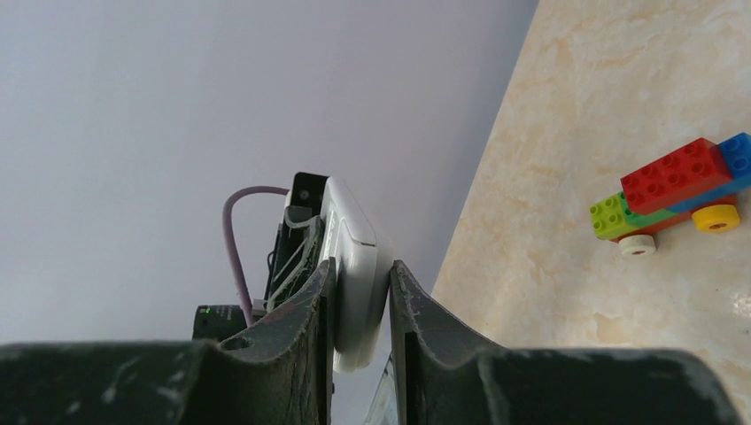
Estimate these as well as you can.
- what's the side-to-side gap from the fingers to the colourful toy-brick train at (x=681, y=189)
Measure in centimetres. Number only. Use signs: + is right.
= 23.0
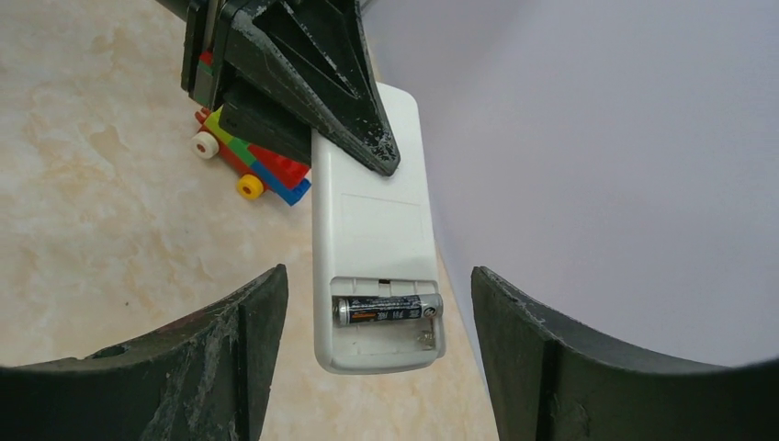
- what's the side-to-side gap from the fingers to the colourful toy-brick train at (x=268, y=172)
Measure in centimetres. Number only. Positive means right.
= -12.8
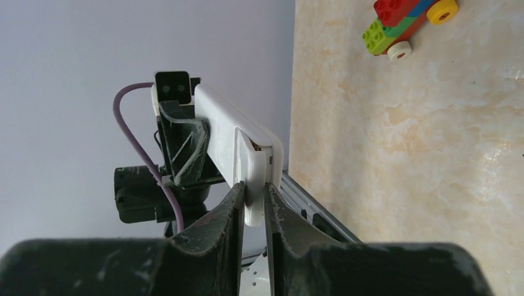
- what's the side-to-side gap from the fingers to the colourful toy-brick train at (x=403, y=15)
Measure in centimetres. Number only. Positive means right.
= 16.0
